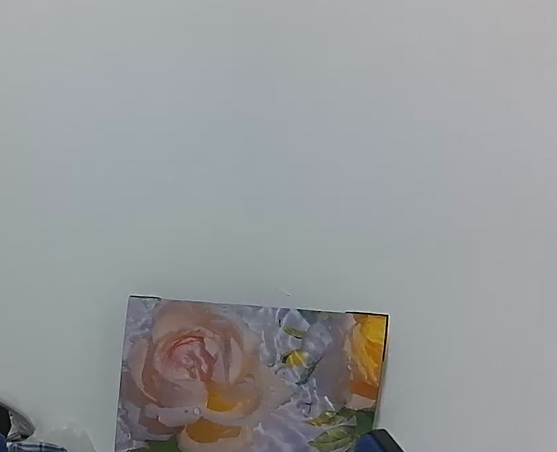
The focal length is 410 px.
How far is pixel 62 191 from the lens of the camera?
1.682 feet

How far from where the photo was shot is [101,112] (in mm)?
496

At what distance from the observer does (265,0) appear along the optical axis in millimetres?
447

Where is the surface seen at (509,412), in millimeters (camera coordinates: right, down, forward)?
(281, 189, 388)

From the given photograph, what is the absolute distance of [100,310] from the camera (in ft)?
1.646

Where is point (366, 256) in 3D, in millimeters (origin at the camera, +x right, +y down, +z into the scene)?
(93, 29, 428)

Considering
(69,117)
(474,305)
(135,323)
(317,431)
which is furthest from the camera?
(69,117)

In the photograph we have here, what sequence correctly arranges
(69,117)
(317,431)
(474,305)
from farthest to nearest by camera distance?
(69,117) > (474,305) > (317,431)

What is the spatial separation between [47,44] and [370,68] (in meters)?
0.458

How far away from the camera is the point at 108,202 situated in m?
0.495

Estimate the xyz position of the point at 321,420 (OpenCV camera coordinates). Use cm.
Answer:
(4.8, 18.3, 36.5)

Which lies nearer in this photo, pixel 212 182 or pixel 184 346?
pixel 184 346

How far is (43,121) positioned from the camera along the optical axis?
520 mm

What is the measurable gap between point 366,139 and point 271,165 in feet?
0.354

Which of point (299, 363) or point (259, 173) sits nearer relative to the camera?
point (299, 363)

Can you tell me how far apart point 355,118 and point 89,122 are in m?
0.338

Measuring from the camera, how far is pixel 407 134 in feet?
1.368

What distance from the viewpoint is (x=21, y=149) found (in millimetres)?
530

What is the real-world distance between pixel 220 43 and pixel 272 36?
62 millimetres

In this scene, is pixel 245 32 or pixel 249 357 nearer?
pixel 249 357

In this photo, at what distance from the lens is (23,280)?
0.535m

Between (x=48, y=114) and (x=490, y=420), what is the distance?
0.700 m

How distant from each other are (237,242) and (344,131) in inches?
6.75
